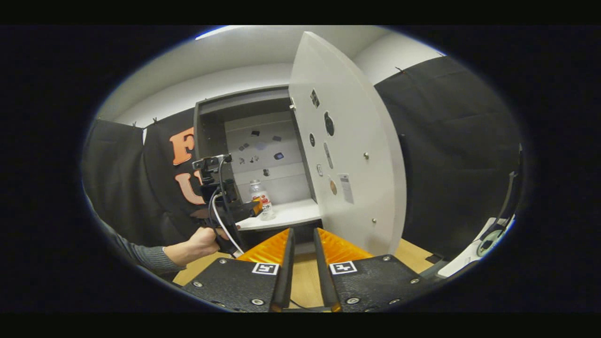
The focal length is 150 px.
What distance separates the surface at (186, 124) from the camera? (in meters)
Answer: 0.752
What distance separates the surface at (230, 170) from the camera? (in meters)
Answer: 0.793
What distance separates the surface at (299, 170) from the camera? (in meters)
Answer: 0.939
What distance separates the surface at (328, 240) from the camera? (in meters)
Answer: 0.118
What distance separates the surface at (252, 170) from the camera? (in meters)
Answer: 0.871
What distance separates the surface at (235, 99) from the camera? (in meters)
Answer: 0.518
